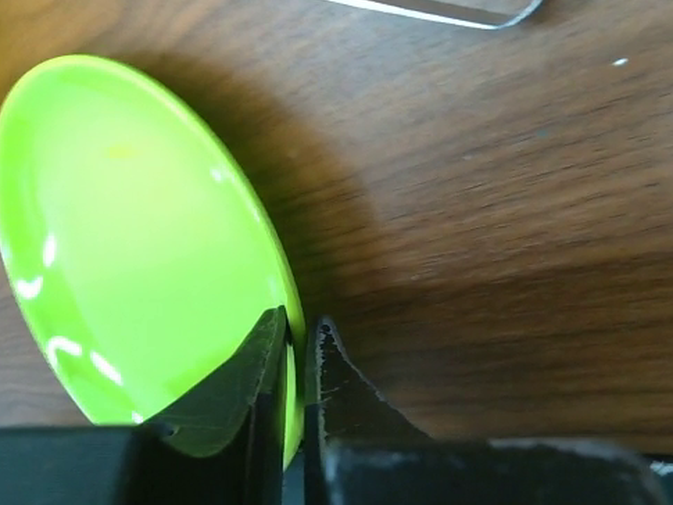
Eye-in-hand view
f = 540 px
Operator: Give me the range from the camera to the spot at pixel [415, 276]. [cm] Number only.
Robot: 14.0
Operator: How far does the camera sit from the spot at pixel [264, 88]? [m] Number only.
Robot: 0.141
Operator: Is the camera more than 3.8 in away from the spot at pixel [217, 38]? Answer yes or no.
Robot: Yes.
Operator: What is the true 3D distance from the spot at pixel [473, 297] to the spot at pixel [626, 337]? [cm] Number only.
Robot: 3.4
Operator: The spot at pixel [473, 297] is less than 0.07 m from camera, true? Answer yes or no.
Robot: No.
